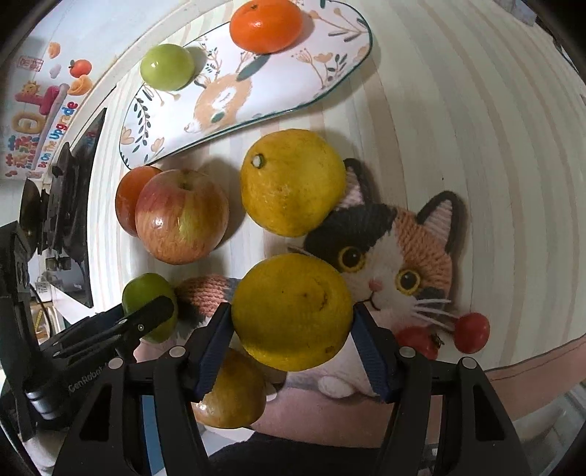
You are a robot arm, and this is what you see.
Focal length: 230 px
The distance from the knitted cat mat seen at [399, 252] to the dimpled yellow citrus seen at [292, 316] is 3.1 in.
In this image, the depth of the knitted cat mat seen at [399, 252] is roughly 5.0 in.
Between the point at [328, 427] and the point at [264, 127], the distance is 9.7 in.
